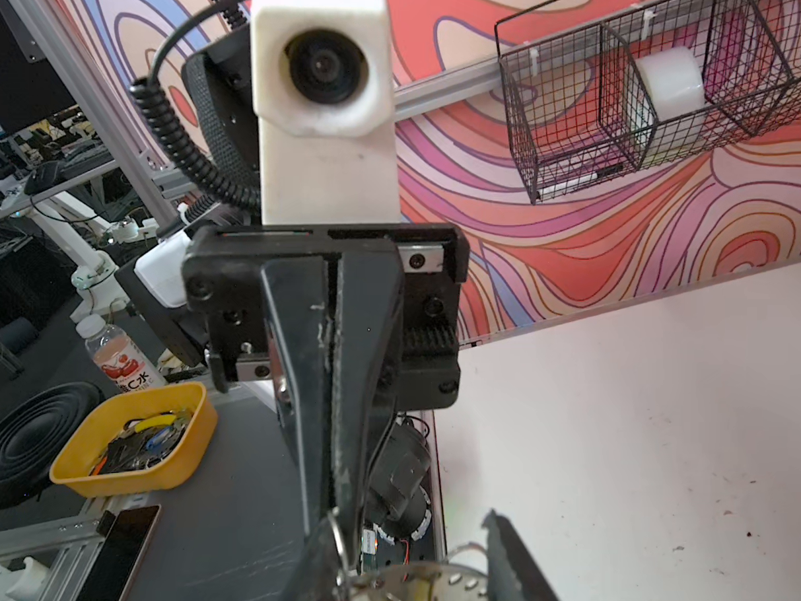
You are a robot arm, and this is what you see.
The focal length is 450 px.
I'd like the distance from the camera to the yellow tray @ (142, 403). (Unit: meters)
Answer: Approx. 0.790 meters
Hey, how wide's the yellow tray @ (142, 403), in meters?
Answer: Approx. 0.256 meters
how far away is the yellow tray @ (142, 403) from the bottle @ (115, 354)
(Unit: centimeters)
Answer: Approx. 9.5 centimeters
